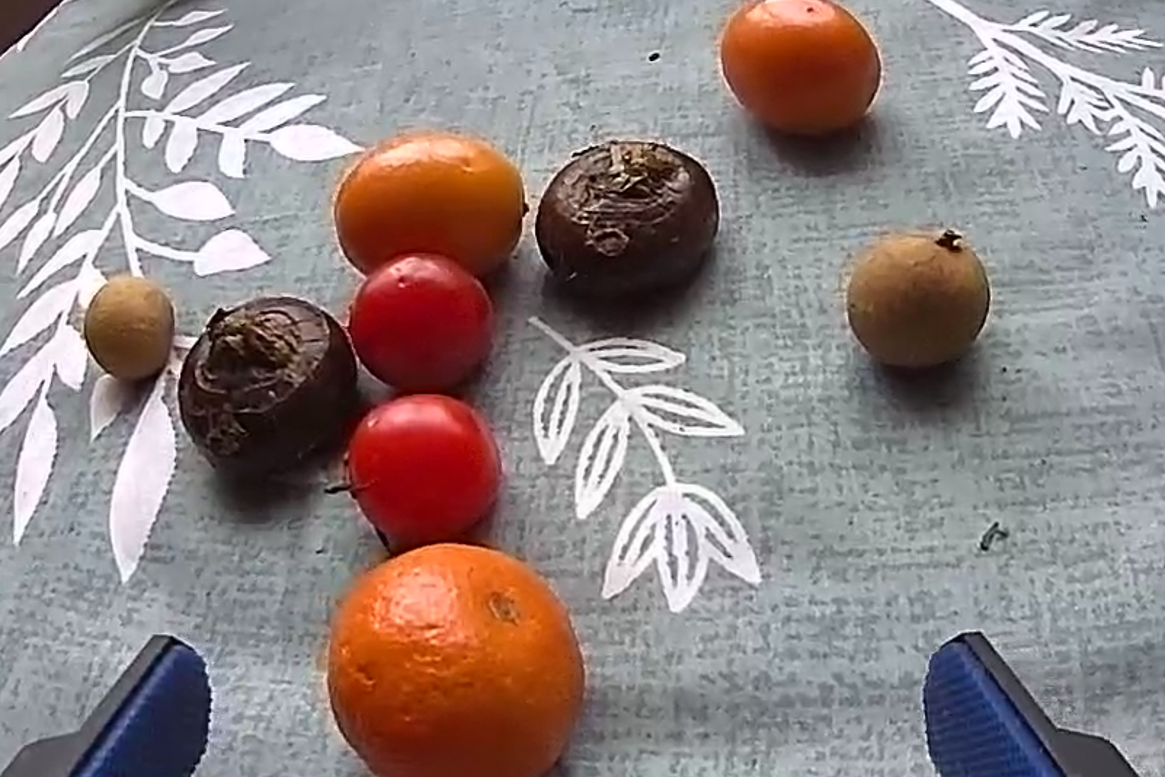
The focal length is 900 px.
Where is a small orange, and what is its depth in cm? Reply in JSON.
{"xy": [451, 652], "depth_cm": 11.6}
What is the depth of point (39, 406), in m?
0.222
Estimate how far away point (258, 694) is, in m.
0.154
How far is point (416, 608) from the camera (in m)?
0.120
